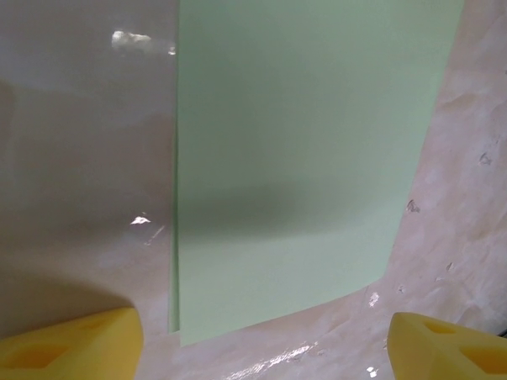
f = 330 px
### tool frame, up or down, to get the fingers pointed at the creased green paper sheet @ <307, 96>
Up.

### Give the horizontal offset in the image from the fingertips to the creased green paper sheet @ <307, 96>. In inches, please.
0.4 inches right.

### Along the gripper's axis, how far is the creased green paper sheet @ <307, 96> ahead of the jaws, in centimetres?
2.7 centimetres.

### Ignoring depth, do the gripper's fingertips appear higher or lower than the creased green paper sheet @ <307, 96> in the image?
Lower.

